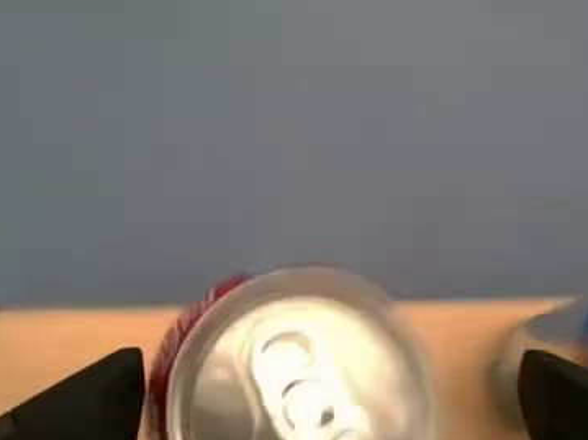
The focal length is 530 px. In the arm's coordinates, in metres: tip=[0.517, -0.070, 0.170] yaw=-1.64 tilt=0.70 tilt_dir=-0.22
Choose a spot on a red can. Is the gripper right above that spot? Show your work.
Red can: at (298, 416)
Spot straight below the gripper: (339, 374)
Gap right in the image: about -0.009 m
Gap up in the image: about -0.009 m
Image right, in the arm's axes = (cos(yaw), sin(yaw)) = (cos(-1.64), sin(-1.64)) = (-0.069, -0.998)
Image up, in the arm's axes = (-sin(yaw), cos(yaw)) = (0.998, -0.069)
Move = gap right * image right + gap up * image up = -0.009 * (-0.069, -0.998) + (-0.009) * (0.998, -0.069) = (-0.008, 0.010) m
Target = tip + move = (0.517, -0.070) + (-0.008, 0.010) = (0.509, -0.060) m
Length of the move = sqrt((-0.008)^2 + 0.010^2) = 0.013 m
Lined up (within 0.02 m)? 0.013 < 0.02, so yes
